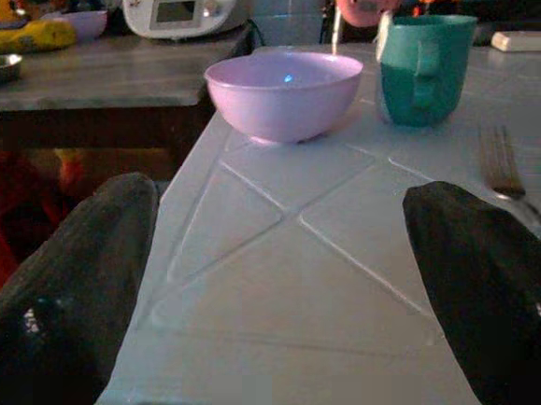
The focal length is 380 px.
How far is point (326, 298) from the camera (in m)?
0.18
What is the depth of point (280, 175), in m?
0.30
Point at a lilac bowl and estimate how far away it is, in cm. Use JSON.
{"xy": [282, 96], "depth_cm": 28.8}
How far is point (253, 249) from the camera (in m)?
0.22
